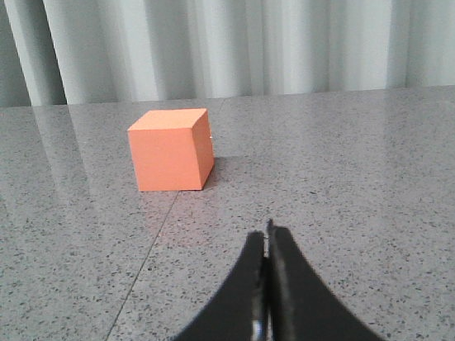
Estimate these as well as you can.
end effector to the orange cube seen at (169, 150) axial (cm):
25
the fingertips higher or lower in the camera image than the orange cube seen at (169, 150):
lower
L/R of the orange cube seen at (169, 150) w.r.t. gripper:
left
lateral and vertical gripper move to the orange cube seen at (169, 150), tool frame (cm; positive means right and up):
-9, -6
